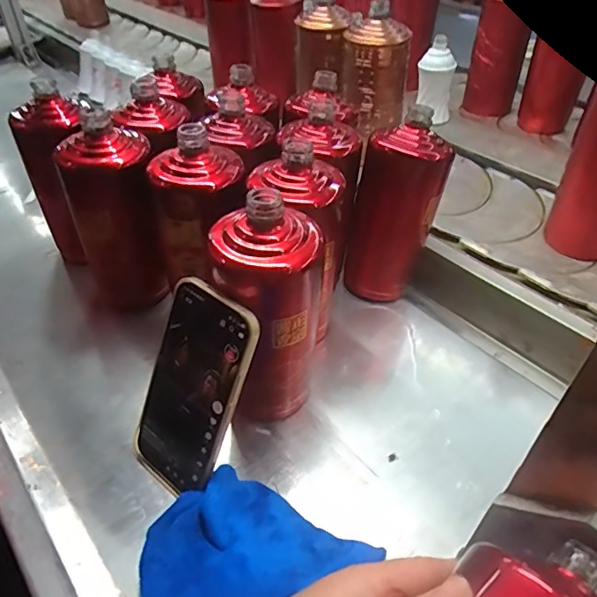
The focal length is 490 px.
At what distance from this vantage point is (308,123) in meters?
0.467

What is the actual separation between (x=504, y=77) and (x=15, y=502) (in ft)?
2.667

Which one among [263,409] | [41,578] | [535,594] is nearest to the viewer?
[535,594]

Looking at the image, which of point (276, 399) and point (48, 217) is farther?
point (48, 217)

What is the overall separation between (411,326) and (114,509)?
0.331 meters

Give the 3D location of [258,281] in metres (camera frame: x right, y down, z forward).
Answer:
(-0.028, -0.012, 0.342)

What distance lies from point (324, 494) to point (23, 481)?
0.236 metres

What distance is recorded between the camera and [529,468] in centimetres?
26.8

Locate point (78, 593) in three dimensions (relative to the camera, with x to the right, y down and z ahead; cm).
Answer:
(-14.6, 19.6, 32.8)

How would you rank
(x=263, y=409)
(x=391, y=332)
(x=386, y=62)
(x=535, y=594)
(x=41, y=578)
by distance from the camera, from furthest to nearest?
1. (x=386, y=62)
2. (x=391, y=332)
3. (x=263, y=409)
4. (x=41, y=578)
5. (x=535, y=594)

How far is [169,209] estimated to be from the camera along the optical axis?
17.04 inches

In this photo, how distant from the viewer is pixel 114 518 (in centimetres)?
36.9

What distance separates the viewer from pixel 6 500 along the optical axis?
14.68 inches

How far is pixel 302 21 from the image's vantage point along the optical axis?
25.76 inches

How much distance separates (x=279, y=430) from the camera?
429 mm

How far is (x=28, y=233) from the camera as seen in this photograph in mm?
1289

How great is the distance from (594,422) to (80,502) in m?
0.355

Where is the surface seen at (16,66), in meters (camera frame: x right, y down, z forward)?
(-0.582, -0.478, 1.016)

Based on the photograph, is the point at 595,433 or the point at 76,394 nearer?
the point at 595,433

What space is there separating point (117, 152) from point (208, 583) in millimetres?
355

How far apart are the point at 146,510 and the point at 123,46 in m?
0.843

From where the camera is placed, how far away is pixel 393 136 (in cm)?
46.9

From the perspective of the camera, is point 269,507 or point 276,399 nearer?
point 269,507
